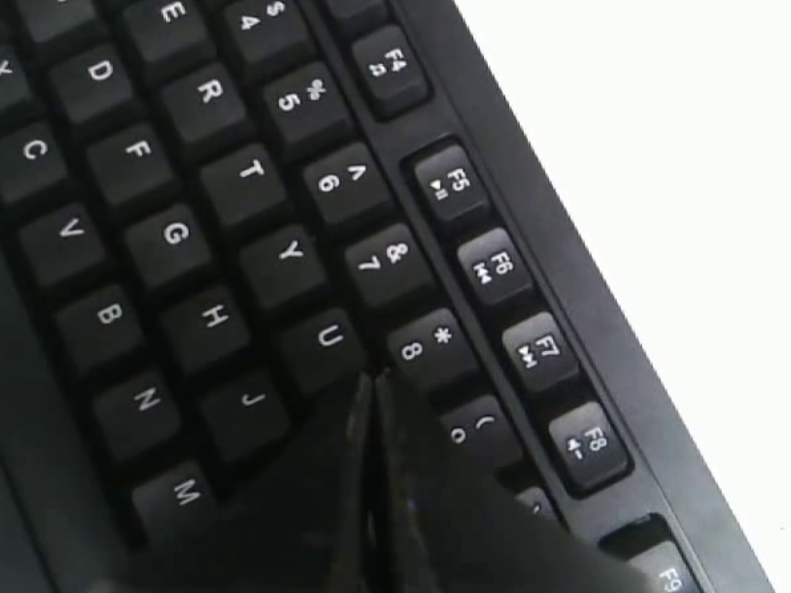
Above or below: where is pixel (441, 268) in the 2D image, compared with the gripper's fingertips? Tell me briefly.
In the 2D image, pixel (441, 268) is above the gripper's fingertips.

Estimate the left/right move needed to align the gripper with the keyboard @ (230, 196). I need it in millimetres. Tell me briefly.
It comes to 28 mm to the left.

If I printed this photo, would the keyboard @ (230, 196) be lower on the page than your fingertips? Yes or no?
No.

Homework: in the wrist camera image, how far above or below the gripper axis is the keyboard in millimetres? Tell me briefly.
That's 41 mm up, gripper frame.

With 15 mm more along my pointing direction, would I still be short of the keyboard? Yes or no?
yes

